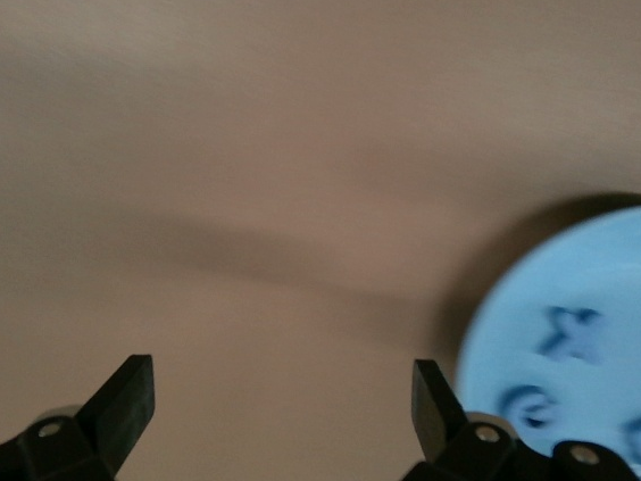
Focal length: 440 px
Looking down the gripper's axis, the fingertips are behind the blue plate located at (566, 353) by 8.5 cm.
Compared with the fingertips, the blue plate located at (566, 353) sits off to the side by 15.7 cm right.
